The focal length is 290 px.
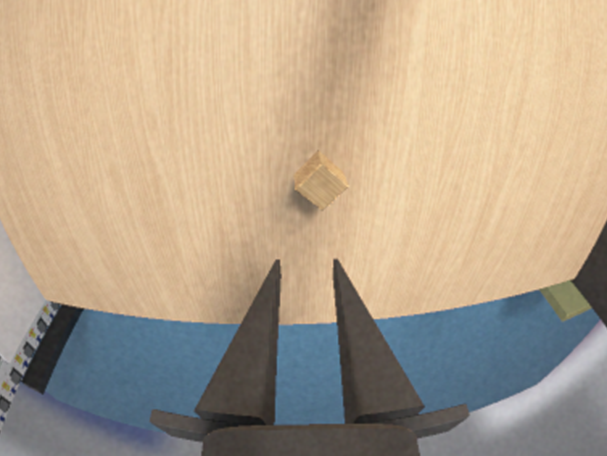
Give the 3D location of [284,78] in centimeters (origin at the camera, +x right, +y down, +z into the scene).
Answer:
(-1.6, -12.1, 21.0)

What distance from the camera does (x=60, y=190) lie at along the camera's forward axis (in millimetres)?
254

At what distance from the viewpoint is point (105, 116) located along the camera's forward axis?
214 millimetres

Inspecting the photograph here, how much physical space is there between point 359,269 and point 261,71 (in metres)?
0.242

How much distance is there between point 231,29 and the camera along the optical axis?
0.183m

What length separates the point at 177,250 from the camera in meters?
0.308

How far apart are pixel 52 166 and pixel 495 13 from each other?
49.3 centimetres

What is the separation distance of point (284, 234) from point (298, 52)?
179 millimetres

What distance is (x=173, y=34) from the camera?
180 mm

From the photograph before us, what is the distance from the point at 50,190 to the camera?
252 mm

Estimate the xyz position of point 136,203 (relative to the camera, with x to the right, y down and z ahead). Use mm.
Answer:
(-180, -23, 270)

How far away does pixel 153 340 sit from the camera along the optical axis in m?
1.644

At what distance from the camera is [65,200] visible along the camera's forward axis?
262 mm

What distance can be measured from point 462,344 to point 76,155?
2440 mm

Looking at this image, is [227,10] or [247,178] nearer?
[227,10]

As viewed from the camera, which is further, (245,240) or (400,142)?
(245,240)

